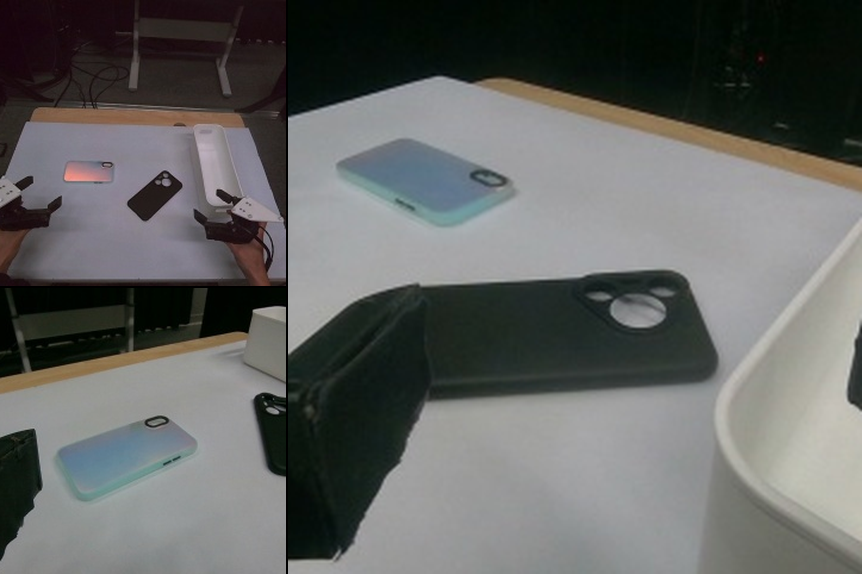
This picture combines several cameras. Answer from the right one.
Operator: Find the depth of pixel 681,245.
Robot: 33.7 centimetres
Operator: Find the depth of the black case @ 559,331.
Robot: 25.7 centimetres
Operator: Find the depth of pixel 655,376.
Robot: 23.7 centimetres
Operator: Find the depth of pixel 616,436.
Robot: 21.8 centimetres
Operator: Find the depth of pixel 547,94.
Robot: 66.2 centimetres
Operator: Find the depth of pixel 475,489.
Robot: 20.0 centimetres
